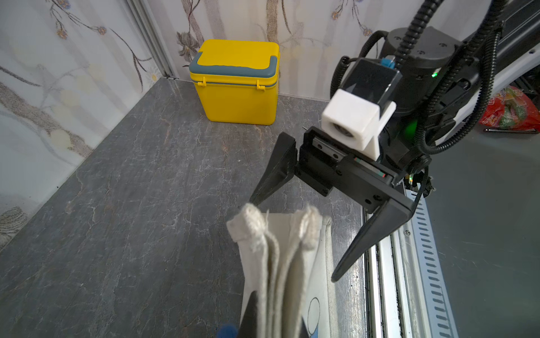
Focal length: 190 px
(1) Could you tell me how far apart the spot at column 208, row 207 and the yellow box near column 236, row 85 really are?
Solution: The distance is about 26.7 centimetres.
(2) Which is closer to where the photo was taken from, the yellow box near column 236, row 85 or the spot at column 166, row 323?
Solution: That would be the spot at column 166, row 323.
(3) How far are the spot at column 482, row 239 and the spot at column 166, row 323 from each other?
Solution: About 61.0 centimetres, straight-line.
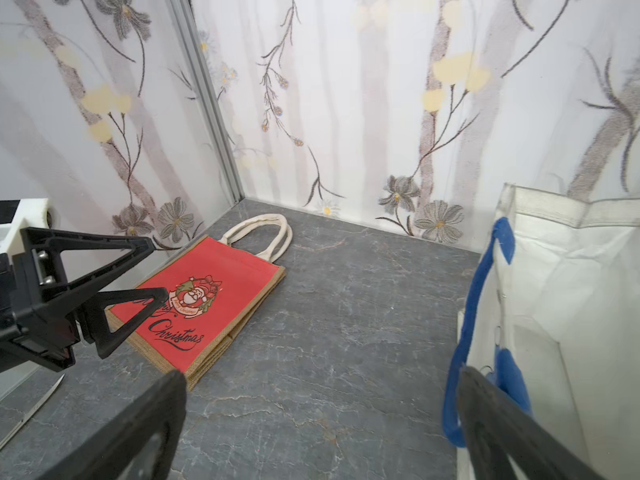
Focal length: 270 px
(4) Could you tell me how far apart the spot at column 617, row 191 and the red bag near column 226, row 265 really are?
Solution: The distance is about 71.2 centimetres.
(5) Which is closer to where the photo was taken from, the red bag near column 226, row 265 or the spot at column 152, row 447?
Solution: That would be the spot at column 152, row 447.
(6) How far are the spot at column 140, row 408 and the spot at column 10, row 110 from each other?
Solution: About 61.1 centimetres, straight-line.
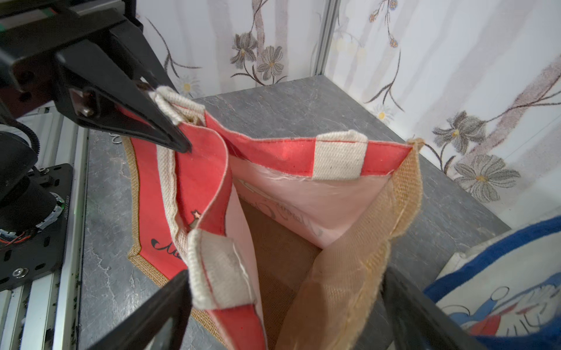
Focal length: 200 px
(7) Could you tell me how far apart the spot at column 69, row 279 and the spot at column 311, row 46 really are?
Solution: The distance is about 80.1 centimetres.
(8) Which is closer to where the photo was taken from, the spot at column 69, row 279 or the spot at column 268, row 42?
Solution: That would be the spot at column 69, row 279.
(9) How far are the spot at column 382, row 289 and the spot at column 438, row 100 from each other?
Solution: About 55.2 centimetres, straight-line.
